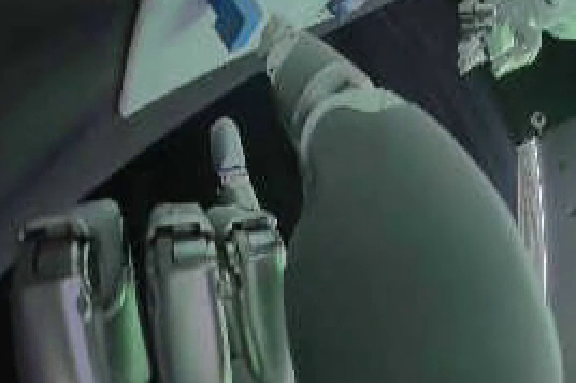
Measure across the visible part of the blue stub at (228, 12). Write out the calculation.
Physical size: about 2.0 cm
Edge pixels: (215, 19), (254, 0)
Apparent size = sqrt((254 - 215)^2 + (19 - 0)^2) = 43 px
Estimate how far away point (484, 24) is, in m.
0.362
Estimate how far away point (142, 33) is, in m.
0.114
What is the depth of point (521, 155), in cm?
243.9
